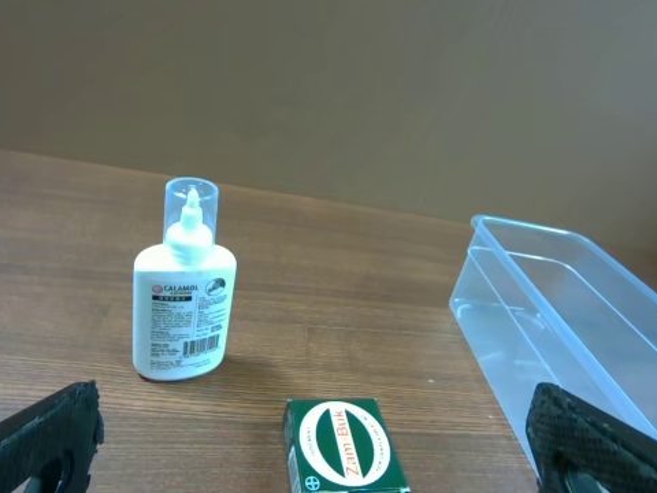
To get the container located at 530,317 centred in the shot as soon as possible, should the camera turn right or left?
Options: left | right
Answer: right
Would tapping the bottle located at 184,267 from the right move it closer to the middle of the image?
Options: no | yes
Answer: no
If the bottle located at 184,267 were removed, would the number of items to the left of the gripper, from the camera's view, go down?
Options: no | yes
Answer: yes
To put the container located at 530,317 dead centre, is aiming the camera a bit more to the left the correct fix?
Options: yes | no
Answer: no
